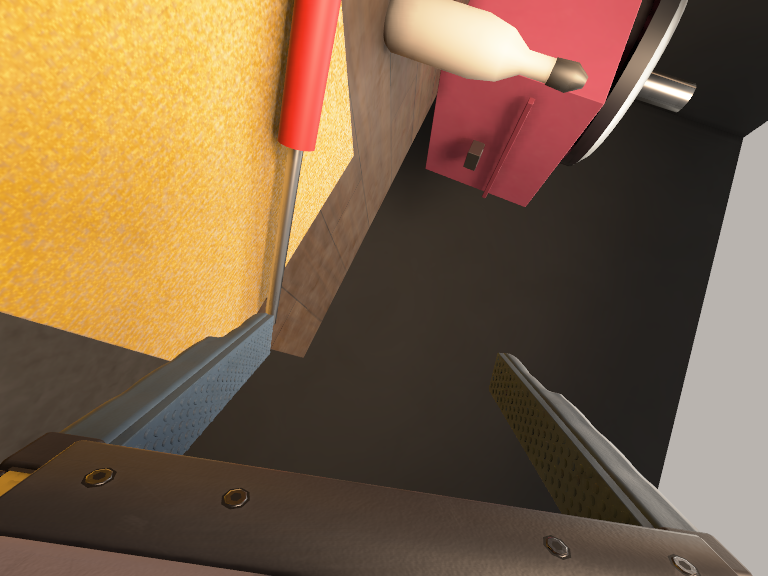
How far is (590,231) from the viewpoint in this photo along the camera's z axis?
2.215m

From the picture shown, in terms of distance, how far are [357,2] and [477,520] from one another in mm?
532

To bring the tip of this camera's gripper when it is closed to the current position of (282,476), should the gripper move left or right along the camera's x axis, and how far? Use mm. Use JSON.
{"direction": "left", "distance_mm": 20}

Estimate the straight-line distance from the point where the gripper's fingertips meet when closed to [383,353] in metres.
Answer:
1.877

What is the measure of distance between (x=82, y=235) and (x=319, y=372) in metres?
1.893

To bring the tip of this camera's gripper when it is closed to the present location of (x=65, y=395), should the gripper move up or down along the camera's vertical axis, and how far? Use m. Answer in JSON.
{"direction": "down", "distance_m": 0.302}

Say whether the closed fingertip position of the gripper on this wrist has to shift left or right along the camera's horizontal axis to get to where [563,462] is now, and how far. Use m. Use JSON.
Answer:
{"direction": "right", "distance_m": 0.063}

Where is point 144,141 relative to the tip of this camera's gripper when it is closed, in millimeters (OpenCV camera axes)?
(-157, -134, 27)

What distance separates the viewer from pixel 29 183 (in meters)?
0.182

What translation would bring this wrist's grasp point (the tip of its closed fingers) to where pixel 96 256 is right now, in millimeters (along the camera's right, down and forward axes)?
(-189, -58, 29)

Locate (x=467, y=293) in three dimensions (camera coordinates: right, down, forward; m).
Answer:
(0.502, 0.033, 2.131)

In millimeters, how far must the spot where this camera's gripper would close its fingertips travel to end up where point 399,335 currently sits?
1888

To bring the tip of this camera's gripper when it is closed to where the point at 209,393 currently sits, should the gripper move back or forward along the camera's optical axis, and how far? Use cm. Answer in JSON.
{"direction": "back", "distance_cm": 7.4}

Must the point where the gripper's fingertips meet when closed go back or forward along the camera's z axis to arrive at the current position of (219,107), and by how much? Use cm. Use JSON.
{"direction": "forward", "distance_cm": 7.5}

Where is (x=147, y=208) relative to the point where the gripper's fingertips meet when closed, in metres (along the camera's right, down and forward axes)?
(-0.170, -0.095, 0.051)

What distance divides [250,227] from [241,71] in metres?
0.155

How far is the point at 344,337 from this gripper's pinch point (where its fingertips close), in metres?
1.906

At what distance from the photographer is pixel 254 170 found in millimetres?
356

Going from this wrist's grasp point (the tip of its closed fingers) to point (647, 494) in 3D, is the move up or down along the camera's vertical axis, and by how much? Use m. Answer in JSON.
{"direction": "down", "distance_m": 0.021}

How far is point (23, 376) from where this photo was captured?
3.174 ft
